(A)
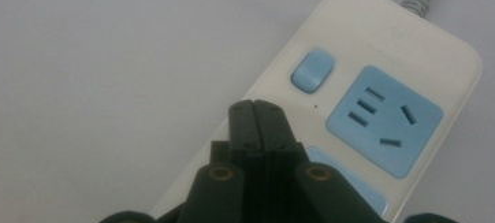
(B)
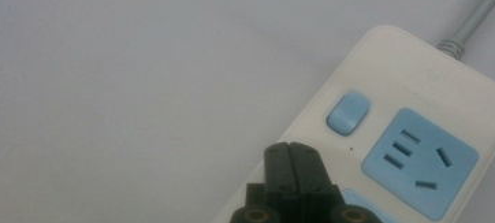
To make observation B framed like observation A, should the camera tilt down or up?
down
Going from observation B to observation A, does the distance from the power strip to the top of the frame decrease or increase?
decrease
